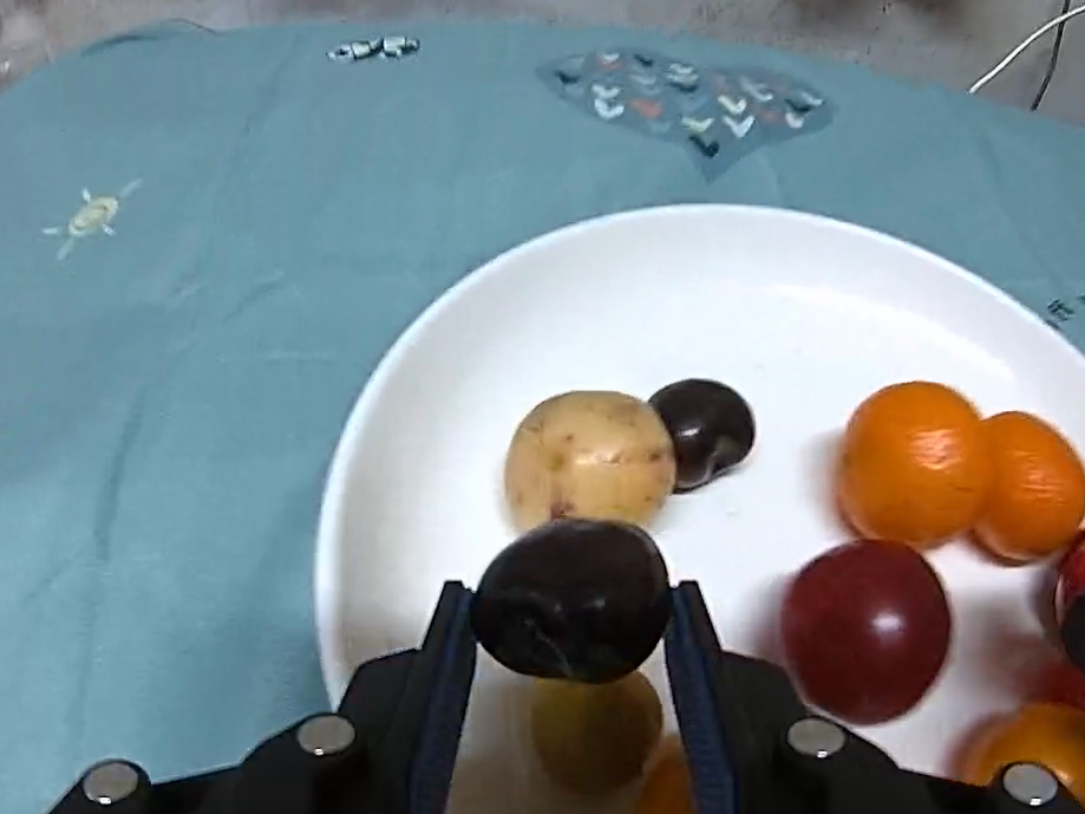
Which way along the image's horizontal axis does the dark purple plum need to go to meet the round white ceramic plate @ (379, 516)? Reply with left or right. left
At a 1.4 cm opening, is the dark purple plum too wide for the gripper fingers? yep
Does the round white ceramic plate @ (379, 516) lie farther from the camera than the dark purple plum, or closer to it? farther
